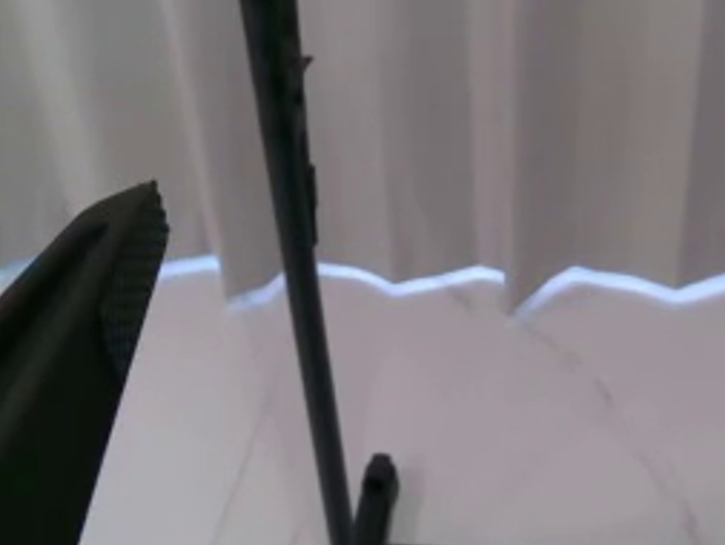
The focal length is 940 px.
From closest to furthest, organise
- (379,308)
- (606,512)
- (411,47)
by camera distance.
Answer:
(606,512) < (411,47) < (379,308)

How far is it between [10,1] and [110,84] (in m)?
0.173

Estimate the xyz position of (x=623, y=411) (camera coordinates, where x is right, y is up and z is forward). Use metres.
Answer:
(0.333, -0.176, 1.160)

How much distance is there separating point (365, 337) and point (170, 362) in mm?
267

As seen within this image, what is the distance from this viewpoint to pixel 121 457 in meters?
1.157

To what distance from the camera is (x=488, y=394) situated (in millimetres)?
1210

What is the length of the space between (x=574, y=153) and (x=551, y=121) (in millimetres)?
68

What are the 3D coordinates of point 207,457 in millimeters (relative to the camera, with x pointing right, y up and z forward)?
(-181, -223, 1155)

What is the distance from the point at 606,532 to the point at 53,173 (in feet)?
3.192

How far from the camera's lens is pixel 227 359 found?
51.29 inches

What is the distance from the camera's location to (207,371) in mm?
1289

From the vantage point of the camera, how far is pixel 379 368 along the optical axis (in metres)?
1.265

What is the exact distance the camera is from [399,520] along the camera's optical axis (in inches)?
41.47

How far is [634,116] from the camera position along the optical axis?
1224mm

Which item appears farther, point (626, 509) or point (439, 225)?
point (439, 225)

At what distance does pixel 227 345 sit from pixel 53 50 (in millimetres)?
478

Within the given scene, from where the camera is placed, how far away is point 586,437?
3.720ft

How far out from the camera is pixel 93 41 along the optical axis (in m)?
1.302

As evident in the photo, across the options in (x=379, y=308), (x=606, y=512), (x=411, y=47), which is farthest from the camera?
(x=379, y=308)

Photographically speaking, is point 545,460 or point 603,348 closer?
point 545,460

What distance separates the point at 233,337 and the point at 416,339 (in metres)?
0.260

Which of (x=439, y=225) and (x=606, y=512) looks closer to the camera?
(x=606, y=512)

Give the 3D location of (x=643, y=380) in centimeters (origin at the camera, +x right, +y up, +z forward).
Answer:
(37.4, -14.2, 120.5)
